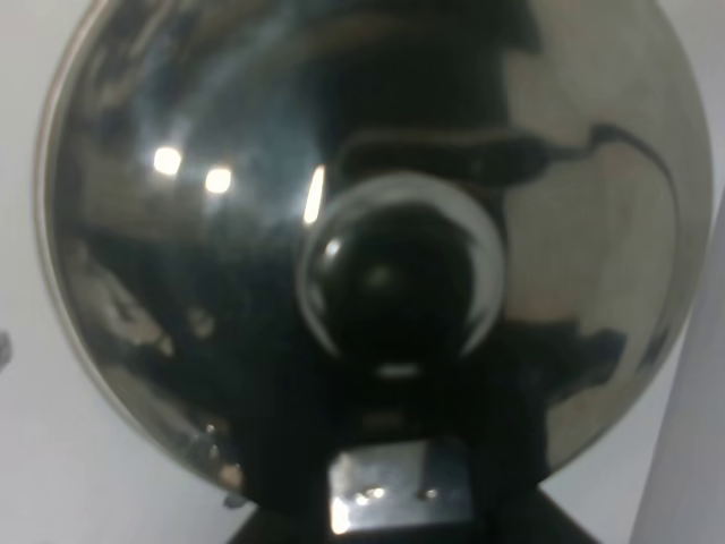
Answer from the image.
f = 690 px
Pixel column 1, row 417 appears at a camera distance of 0.190 metres.
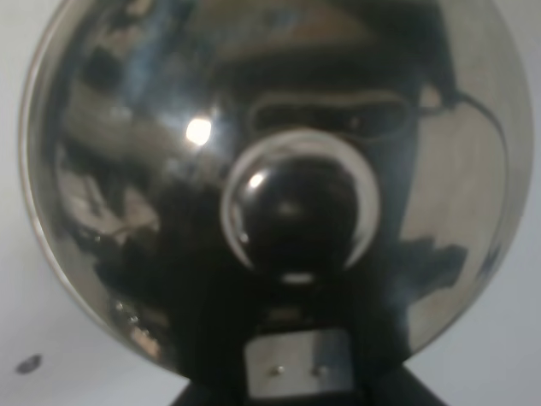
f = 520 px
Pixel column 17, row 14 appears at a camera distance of 0.154 metres.
